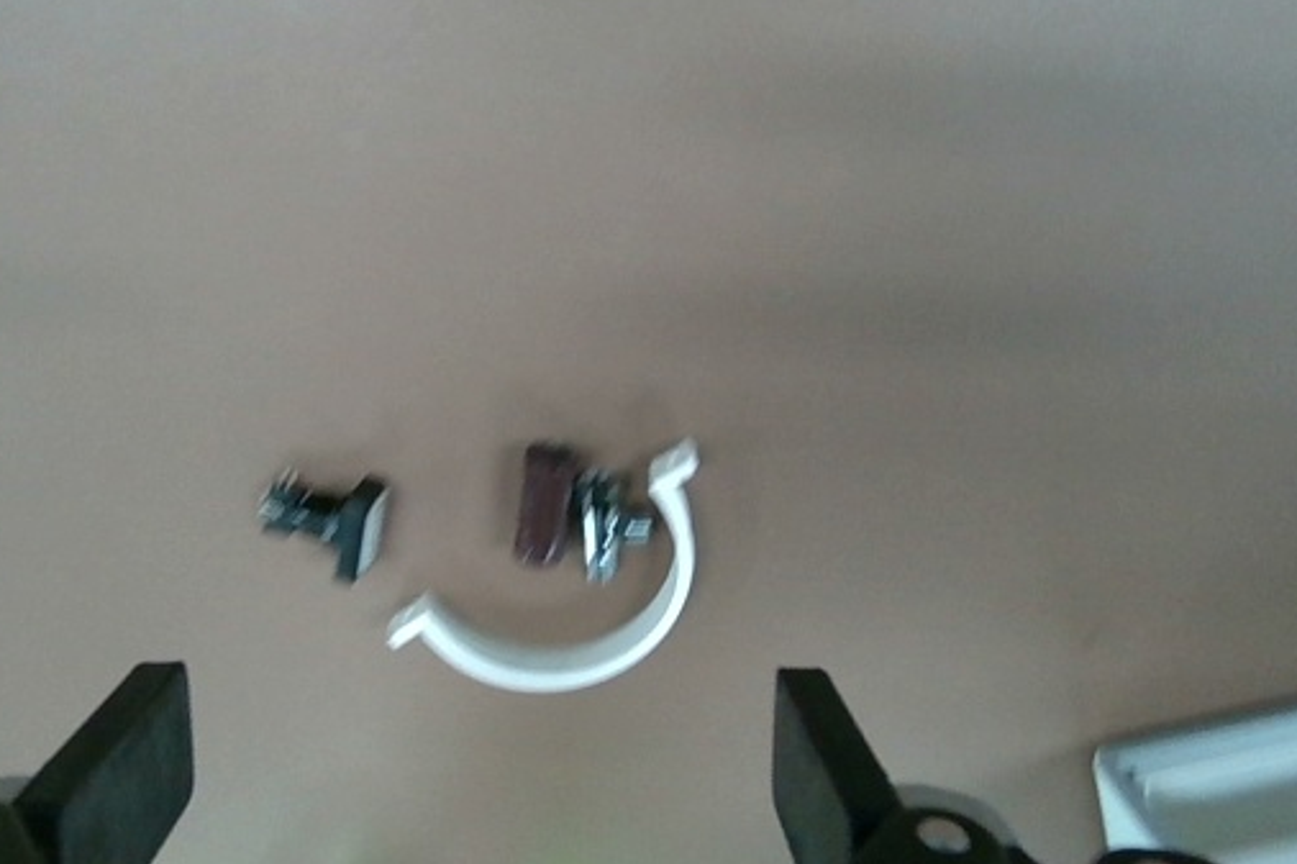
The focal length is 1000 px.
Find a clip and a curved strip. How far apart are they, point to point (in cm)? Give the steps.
Clip: pixel (331, 519), depth ≈ 53.2 cm
Curved strip: pixel (598, 662), depth ≈ 56.7 cm
Difference across the image ≈ 16.9 cm
Depth difference = 56.7 - 53.2 = 3.5 cm
Straight-line distance = sqrt(difference across the image^2 + depth difference^2) = sqrt(16.9^2 + 3.5^2) = 17.3 cm
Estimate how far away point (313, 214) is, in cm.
49.2
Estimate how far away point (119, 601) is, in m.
0.572
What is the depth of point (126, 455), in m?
0.540
